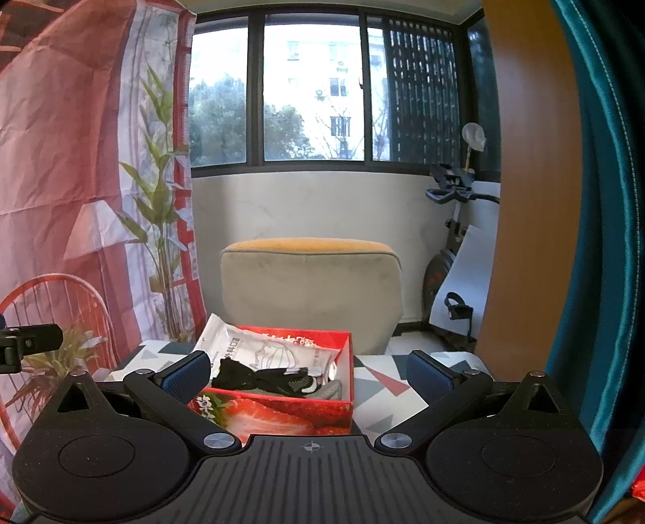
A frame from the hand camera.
What distance separates point (x=129, y=105) from the camera? 24.8 inches.
How far does point (x=132, y=294) lie from the point of view of this shot? 30.0 inches.
Which of point (x=455, y=325) and point (x=93, y=386) is at the greater distance from the camera? Point (x=455, y=325).
i need the depth for point (x=525, y=114) 18.1 inches.
Depth order question: does point (x=436, y=236) come after point (x=423, y=373) going away from the camera? Yes.
